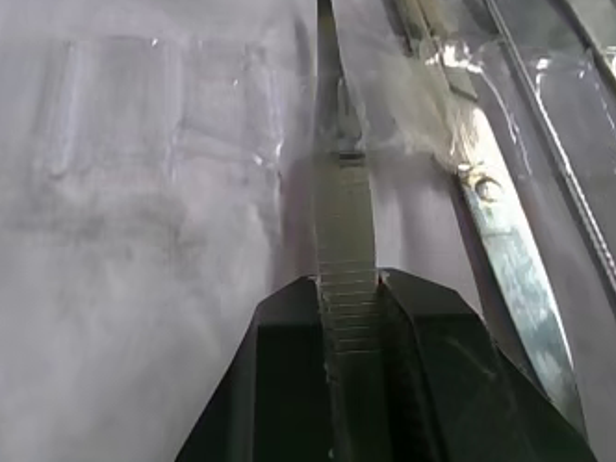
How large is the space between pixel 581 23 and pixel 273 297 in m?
0.083

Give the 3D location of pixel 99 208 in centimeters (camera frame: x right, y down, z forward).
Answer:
(-3.1, -0.3, 10.8)

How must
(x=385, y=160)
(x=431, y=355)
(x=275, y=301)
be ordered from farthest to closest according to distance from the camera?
(x=385, y=160) > (x=275, y=301) > (x=431, y=355)

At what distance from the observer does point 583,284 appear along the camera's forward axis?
0.107 meters

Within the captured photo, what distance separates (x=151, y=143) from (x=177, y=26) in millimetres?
27

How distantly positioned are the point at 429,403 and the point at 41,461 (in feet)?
0.163

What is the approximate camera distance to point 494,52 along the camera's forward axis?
132mm

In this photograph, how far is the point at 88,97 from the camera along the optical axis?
0.119 metres

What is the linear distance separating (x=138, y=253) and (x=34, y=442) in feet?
0.097

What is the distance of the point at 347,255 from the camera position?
10.9 cm

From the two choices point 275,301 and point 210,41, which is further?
point 210,41

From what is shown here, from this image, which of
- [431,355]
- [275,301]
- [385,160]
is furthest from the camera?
[385,160]

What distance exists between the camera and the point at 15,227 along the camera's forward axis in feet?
0.346

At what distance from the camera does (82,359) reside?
0.095 m

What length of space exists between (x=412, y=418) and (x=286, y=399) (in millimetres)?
13

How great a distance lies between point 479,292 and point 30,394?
64mm

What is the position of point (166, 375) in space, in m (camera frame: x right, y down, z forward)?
(-0.019, 0.019, 0.095)

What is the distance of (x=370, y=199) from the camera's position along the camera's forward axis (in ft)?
0.383

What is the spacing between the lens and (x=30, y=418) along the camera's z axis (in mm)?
91

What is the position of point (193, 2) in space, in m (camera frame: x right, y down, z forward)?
(-0.021, -0.042, 0.133)

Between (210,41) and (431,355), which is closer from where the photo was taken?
(431,355)

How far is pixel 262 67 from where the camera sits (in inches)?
4.95
